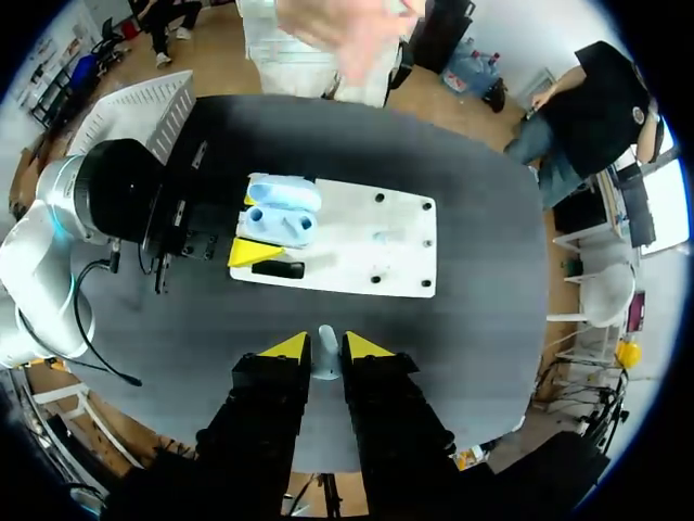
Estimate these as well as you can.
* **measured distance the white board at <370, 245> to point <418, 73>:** 1.91 m
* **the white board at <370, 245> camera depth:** 0.32 m
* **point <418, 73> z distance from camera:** 1.36 m
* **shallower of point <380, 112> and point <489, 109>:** point <380, 112>
